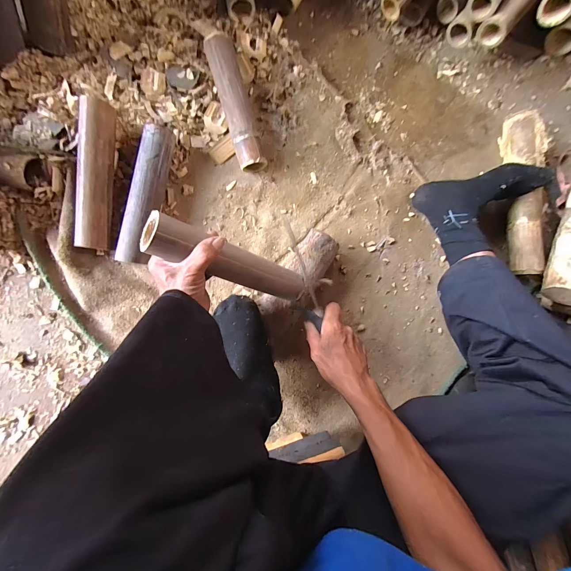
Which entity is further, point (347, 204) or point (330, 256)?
point (347, 204)

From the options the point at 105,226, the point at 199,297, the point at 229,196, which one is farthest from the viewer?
the point at 229,196

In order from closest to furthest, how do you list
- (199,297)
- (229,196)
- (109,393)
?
1. (109,393)
2. (199,297)
3. (229,196)

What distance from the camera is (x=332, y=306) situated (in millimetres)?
479

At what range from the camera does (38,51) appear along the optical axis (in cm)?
54.4

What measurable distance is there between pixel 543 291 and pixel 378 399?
448 millimetres

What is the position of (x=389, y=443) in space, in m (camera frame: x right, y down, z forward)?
(0.133, 0.202, 0.356)

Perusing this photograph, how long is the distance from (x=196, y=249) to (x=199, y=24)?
0.556 metres

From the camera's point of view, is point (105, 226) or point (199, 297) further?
point (105, 226)

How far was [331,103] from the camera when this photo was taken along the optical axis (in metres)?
0.611

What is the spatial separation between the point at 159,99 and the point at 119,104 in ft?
0.249

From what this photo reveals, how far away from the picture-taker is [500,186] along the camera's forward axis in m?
0.543

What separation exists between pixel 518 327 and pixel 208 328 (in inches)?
17.45

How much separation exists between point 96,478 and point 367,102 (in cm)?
75.8

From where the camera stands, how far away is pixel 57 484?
111 mm

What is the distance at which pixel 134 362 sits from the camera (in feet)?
0.664

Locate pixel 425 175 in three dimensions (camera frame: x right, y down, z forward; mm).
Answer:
(320, -251, 634)

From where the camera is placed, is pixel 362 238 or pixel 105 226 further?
pixel 362 238

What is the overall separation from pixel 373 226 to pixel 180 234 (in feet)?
1.378

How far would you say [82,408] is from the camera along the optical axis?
146 millimetres

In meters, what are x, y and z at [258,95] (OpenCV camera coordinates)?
(-0.059, -0.413, 0.605)

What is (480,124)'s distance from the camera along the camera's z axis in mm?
654

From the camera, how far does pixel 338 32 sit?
0.635 meters
